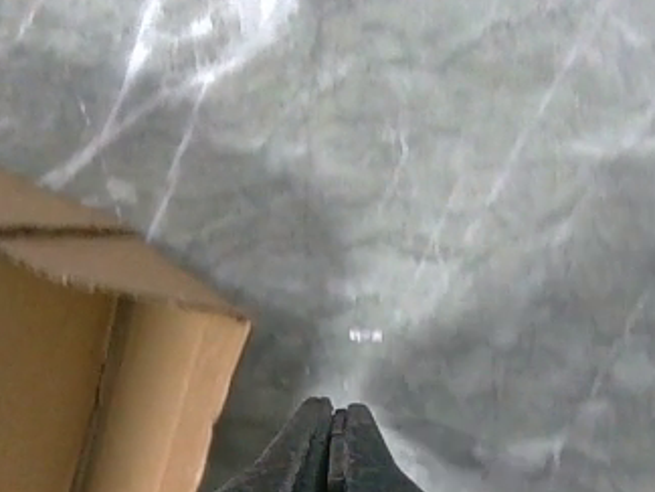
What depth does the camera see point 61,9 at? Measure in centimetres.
Roughly 18.9 centimeters

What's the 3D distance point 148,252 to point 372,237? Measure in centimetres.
Roughly 5.2 centimeters

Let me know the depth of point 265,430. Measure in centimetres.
Roughly 16.8 centimeters

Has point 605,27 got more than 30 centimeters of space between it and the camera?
No

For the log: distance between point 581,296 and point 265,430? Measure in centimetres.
Roughly 7.2 centimeters

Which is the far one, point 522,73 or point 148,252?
Point 148,252

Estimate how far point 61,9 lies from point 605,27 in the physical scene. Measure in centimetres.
Roughly 12.1 centimeters

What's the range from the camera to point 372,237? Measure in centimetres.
Roughly 15.6 centimeters

